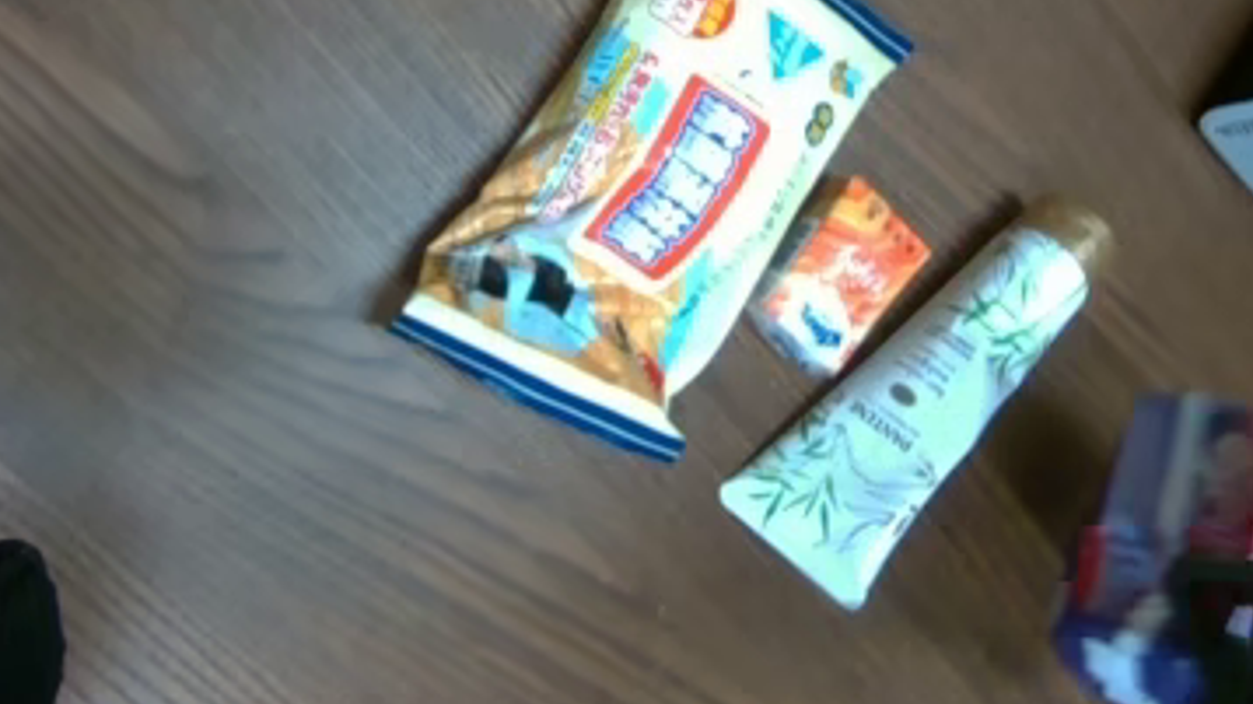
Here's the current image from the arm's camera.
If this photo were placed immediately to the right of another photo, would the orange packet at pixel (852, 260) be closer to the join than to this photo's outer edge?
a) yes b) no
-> b
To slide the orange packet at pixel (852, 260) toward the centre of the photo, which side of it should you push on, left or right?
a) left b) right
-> b
